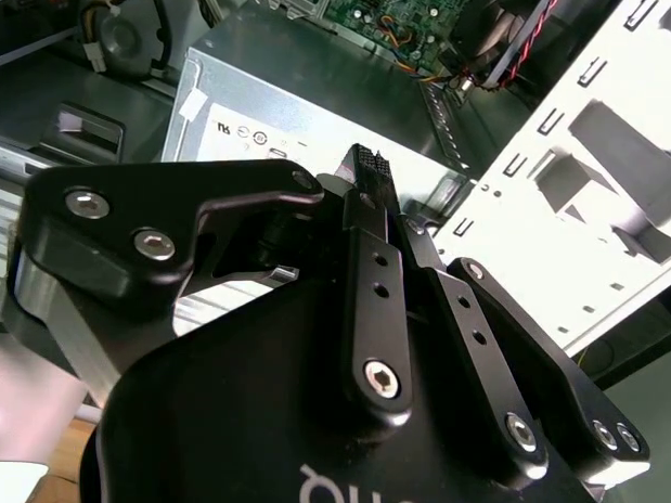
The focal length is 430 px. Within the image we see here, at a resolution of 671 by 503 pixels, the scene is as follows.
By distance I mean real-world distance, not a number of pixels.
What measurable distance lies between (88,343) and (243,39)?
0.18m

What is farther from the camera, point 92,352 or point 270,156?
point 270,156

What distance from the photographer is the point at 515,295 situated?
18.63 inches

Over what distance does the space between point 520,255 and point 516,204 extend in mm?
65

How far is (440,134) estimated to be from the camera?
0.24 metres

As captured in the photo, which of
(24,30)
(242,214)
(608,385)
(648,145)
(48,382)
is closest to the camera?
(242,214)

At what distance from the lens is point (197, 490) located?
0.05m

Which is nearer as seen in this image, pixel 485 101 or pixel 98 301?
pixel 98 301

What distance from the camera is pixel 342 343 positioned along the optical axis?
73 mm

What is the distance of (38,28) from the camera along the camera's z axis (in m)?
0.26

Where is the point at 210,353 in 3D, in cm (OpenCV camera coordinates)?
(-2.0, 1.6, 6.7)

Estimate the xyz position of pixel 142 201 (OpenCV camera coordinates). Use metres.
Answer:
(-0.037, -0.010, 0.083)

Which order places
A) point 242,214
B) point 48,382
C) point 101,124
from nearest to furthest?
point 242,214
point 101,124
point 48,382

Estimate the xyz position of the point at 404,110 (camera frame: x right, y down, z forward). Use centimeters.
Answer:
(3.9, -8.1, 24.5)

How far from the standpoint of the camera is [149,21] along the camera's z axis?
30.8cm

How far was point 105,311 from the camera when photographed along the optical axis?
74 millimetres

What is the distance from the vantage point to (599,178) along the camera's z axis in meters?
0.36

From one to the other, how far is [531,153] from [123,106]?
0.27m

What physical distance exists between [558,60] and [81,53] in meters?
0.32

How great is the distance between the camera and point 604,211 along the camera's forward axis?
39.4cm

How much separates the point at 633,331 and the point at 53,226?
2.05 meters

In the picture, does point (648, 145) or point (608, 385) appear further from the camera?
point (608, 385)

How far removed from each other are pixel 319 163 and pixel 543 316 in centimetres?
39.4
